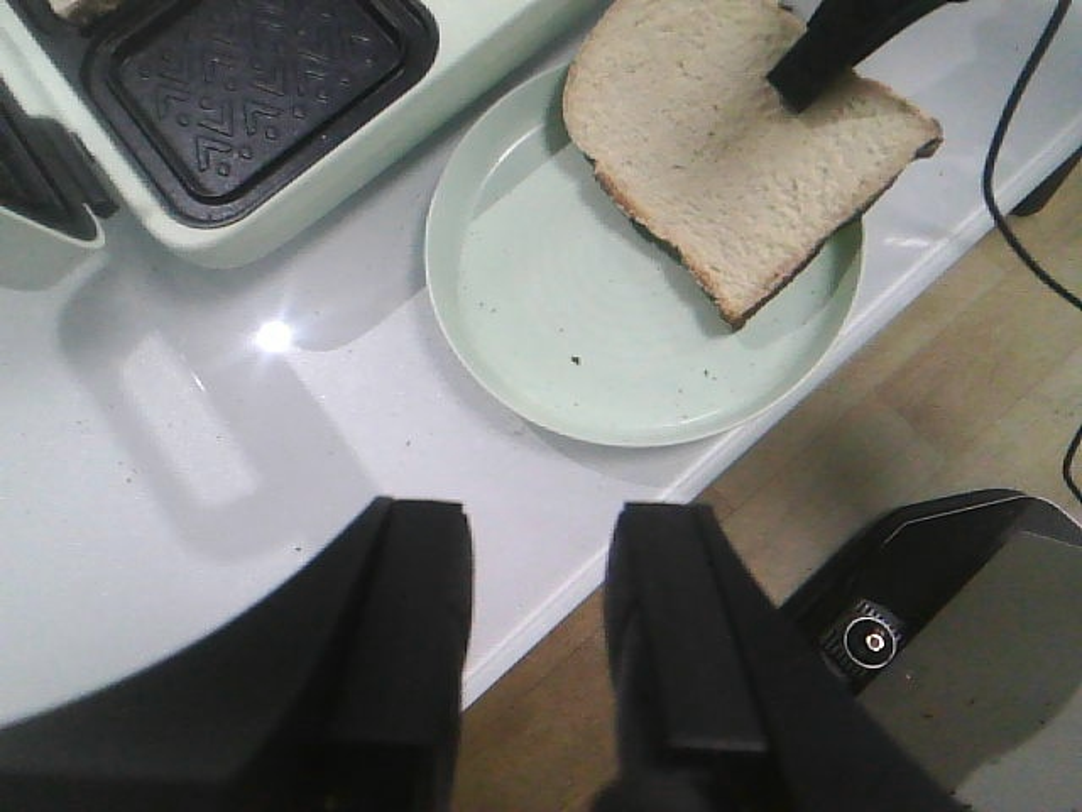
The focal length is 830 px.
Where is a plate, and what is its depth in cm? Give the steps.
Pixel: (572, 317)
Edges: (438, 185), (801, 378)
Apparent span = √((801 - 438)² + (378 - 185)²) = 411 px
True span ≈ 17.6 cm
Depth = focal length · true span / apparent span = 830 · 17.6 / 411 = 35.5 cm
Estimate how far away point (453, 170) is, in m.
0.373
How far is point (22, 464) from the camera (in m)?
0.381
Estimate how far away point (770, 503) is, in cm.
104.4
